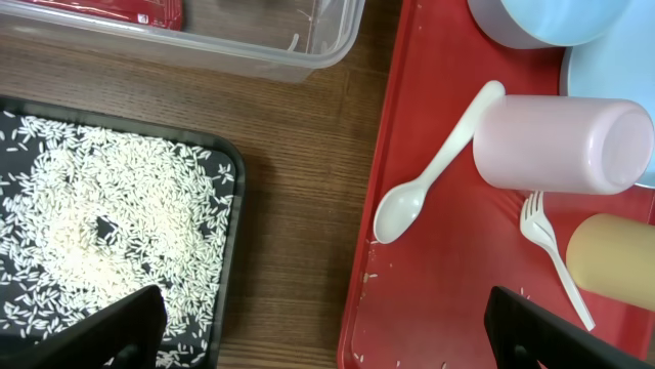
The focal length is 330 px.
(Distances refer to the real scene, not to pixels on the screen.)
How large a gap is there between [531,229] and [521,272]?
1.59 inches

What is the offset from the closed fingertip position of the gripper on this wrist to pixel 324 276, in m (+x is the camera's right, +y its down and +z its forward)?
(-0.001, 0.038, 0.170)

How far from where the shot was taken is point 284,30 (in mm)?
241

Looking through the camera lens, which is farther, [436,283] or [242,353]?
[436,283]

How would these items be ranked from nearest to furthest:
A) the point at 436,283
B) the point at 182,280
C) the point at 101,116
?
the point at 101,116 < the point at 182,280 < the point at 436,283

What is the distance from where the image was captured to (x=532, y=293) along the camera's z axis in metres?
0.30

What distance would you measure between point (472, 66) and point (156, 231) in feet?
0.90

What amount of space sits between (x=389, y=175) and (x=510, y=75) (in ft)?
0.44

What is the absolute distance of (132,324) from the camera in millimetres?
80

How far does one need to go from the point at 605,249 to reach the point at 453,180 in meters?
0.14

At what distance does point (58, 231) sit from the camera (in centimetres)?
22.4

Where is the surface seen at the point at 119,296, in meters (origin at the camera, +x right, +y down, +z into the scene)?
(-0.149, 0.079, 0.235)

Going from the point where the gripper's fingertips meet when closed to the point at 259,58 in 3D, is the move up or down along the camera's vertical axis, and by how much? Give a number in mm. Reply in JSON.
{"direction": "up", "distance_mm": 91}

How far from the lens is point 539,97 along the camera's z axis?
9.30 inches

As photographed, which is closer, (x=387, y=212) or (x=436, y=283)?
(x=387, y=212)

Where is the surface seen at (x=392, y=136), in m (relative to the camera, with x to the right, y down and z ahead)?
(0.051, -0.038, 0.262)

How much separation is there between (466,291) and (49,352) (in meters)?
0.29

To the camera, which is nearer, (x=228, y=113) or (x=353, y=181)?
(x=228, y=113)

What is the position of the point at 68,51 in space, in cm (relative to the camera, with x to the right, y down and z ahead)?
(-17.4, -8.9, 21.9)

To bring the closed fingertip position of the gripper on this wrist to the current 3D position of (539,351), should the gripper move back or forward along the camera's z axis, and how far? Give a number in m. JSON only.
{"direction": "back", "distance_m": 0.023}

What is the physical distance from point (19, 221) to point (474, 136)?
0.33 m

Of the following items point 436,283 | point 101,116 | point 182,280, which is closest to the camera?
point 101,116

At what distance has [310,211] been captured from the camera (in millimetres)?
258

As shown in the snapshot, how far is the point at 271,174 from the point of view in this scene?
25.0 cm

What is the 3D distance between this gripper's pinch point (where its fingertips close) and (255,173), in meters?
0.17

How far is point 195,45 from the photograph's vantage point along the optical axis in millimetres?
144

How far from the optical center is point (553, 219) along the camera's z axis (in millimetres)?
295
